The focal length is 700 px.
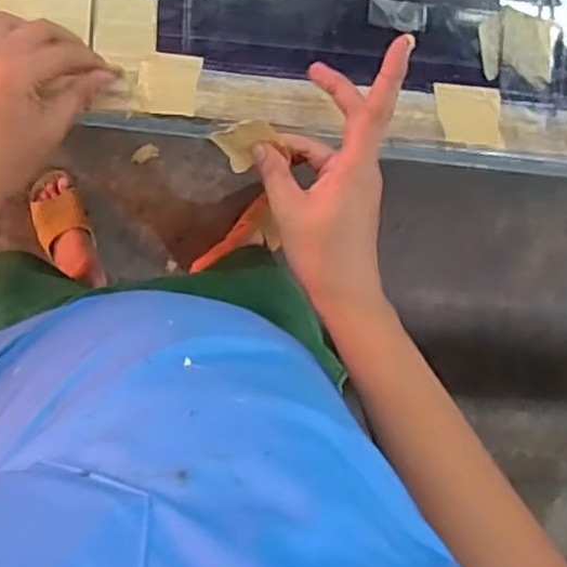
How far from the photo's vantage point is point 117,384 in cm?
33.8

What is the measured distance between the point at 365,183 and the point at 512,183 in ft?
3.952

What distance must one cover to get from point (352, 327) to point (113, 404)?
0.184m

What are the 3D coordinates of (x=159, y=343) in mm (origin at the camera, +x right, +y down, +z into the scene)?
(-66, 29, 367)

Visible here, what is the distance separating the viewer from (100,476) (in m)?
0.290

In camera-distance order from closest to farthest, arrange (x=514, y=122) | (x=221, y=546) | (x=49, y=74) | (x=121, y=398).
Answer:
(x=221, y=546) < (x=121, y=398) < (x=49, y=74) < (x=514, y=122)

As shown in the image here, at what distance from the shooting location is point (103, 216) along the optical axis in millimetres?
1293

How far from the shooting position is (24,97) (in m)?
0.406

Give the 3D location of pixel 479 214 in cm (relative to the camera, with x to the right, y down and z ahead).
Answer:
(42.3, -16.4, 161.1)

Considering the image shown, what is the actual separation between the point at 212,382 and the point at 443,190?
134.6cm

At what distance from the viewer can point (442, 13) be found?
562mm

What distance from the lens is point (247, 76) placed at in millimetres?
521

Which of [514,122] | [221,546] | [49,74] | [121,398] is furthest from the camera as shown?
[514,122]

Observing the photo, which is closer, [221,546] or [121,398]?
[221,546]

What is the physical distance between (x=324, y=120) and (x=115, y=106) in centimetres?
16.2

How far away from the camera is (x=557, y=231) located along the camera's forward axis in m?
1.592

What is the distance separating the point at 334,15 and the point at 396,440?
0.315 meters

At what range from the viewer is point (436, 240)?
1.649 metres

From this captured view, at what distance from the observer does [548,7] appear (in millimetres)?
591

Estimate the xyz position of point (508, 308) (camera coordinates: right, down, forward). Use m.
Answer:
(0.486, 0.041, 1.666)

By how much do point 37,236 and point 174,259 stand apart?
0.275 metres

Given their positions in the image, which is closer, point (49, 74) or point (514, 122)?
point (49, 74)
